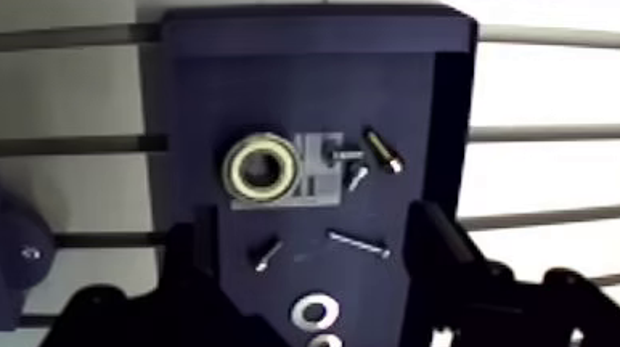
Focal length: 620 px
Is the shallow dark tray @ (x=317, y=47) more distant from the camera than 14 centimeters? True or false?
true
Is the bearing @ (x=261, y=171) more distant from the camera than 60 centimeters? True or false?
false
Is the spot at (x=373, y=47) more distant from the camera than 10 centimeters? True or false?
true
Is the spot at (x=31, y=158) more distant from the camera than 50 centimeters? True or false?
false
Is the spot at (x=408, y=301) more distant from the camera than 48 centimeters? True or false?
false
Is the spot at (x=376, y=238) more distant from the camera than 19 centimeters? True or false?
true
